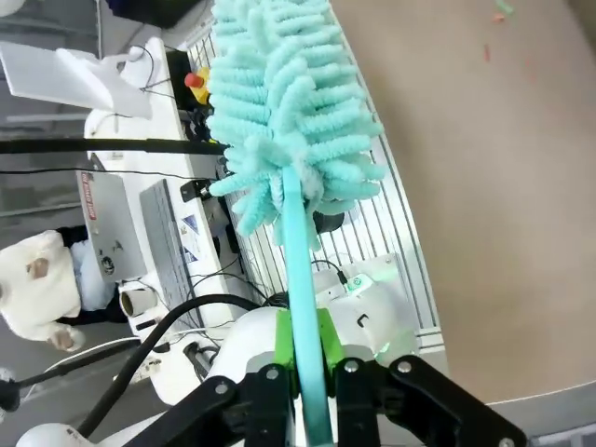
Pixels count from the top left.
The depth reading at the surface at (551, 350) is 41 centimeters.
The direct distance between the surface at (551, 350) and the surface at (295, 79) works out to 55 centimeters.
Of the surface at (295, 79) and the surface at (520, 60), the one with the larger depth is the surface at (520, 60).
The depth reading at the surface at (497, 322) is 46 centimeters.
